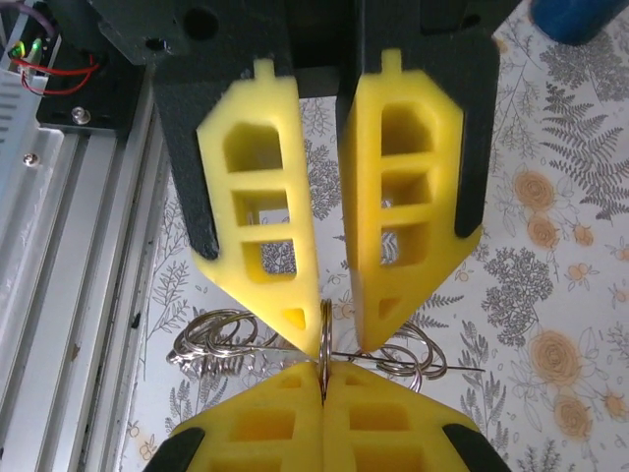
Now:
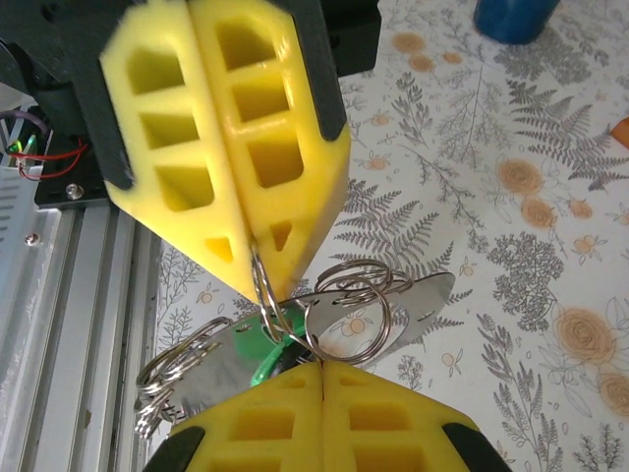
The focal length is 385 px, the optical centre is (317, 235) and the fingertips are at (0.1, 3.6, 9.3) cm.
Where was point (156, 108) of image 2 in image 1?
[249, 187]
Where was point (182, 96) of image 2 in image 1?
[277, 179]
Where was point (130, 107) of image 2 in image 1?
[222, 183]
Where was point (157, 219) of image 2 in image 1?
[237, 288]
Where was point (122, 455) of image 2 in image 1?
[105, 391]
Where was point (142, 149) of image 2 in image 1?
[230, 225]
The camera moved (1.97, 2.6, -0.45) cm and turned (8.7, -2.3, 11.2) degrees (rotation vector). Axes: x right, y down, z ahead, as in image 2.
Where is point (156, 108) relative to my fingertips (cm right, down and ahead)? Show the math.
In image 1: (249, 187)
Lens distortion: small
Corrected for the turn = (249, 187) rotated by (-8.7, 2.3, -11.2) degrees = (263, 258)
Disparity in y = 258 - 108 = 150 px
Pixels from centre = 258 - 235 = 23 px
Depth = (focal length * move down - pixels from centre * move ahead) / disparity = (385 * 2.6 - 23 * (-0.45)) / 150 = (1001 - (-10.35)) / 150 = 1011.35 / 150 = 6.7 cm
Right of the camera = (x - centre x) * depth / focal length = (156 - 317) * 6.7 / 385 = -2.8 cm
Down from the camera = (y - centre y) * depth / focal length = (108 - 235) * 6.7 / 385 = -2.2 cm
Offset = (right, down, depth) - fingertips = (-2.8, -2.2, 6.7) - (0.1, 3.6, 9.3) = (-2.9, -5.8, -2.6) cm
Is that point where the fingertips would close? no
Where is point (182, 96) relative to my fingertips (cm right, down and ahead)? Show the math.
In image 1: (277, 179)
Lens distortion: small
Corrected for the turn = (277, 179) rotated by (-8.7, 2.3, -11.2) degrees = (288, 245)
Disparity in y = 245 - 96 = 149 px
Pixels from centre = 245 - 235 = 10 px
Depth = (focal length * move down - pixels from centre * move ahead) / disparity = (385 * 2.6 - 10 * (-0.45)) / 149 = (1001 - (-4.5)) / 149 = 1005.5 / 149 = 6.7 cm
Right of the camera = (x - centre x) * depth / focal length = (182 - 317) * 6.7 / 385 = -2.3 cm
Down from the camera = (y - centre y) * depth / focal length = (96 - 235) * 6.7 / 385 = -2.4 cm
Offset = (right, down, depth) - fingertips = (-2.3, -2.4, 6.7) - (0.1, 3.6, 9.3) = (-2.4, -6.0, -2.6) cm
Is that point where the fingertips would close? no
